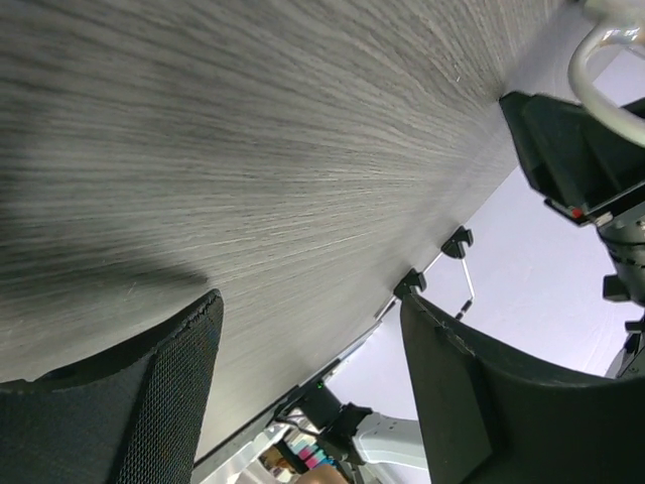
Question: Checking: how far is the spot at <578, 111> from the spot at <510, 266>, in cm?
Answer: 62.9

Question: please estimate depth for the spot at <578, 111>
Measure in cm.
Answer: 23.8

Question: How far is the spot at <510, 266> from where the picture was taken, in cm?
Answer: 81.0

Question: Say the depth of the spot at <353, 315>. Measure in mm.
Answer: 502

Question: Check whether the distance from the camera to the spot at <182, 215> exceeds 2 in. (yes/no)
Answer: Yes

